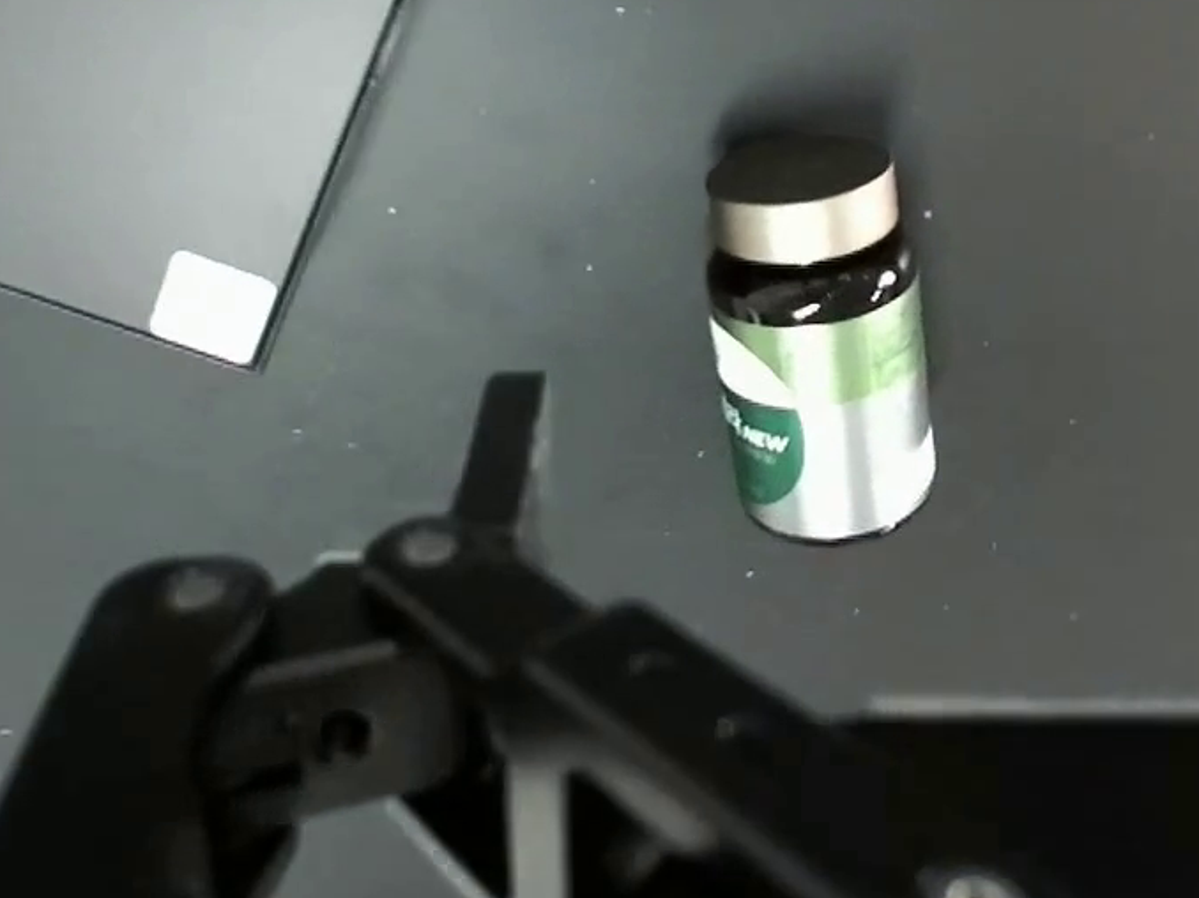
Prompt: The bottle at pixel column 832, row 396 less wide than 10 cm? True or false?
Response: true

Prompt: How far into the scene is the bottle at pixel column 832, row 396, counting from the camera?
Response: 38.6 cm

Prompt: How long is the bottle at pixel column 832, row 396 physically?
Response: 12.8 cm

